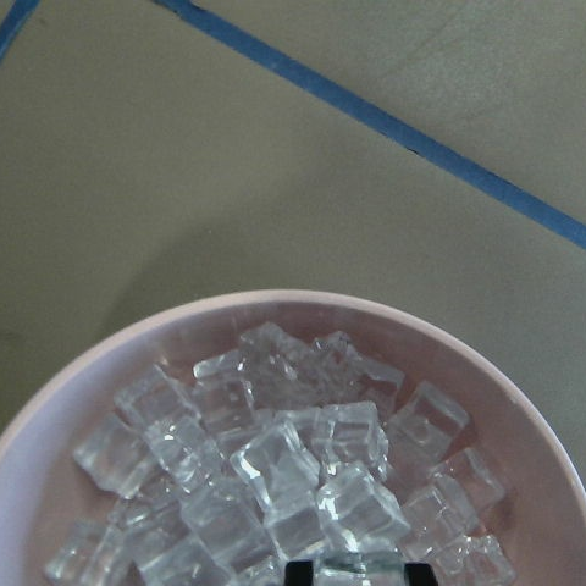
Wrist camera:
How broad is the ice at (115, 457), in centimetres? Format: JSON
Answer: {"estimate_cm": 2.7}
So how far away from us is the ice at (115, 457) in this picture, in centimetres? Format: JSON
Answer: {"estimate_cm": 21.5}
